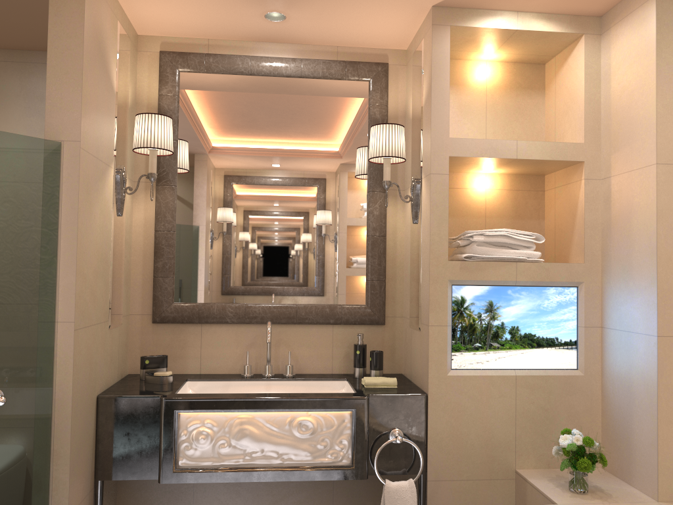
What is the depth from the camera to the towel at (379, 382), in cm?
258.3
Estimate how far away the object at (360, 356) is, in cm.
278.7
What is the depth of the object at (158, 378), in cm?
258.4
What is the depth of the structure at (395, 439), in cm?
236.3
